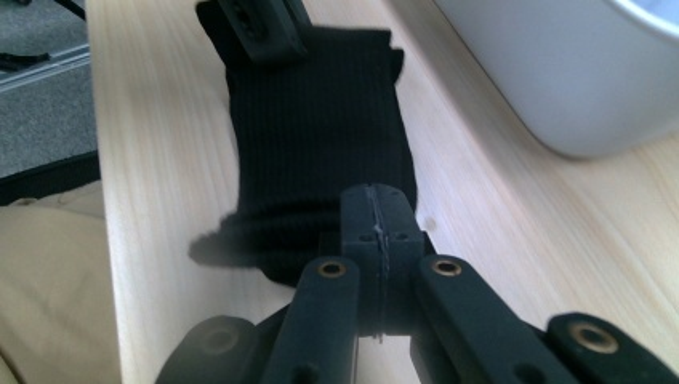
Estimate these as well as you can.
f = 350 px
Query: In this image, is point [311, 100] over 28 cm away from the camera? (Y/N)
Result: N
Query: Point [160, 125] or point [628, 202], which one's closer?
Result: point [628, 202]
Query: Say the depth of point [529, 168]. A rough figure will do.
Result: about 18 cm
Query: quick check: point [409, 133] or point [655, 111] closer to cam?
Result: point [655, 111]
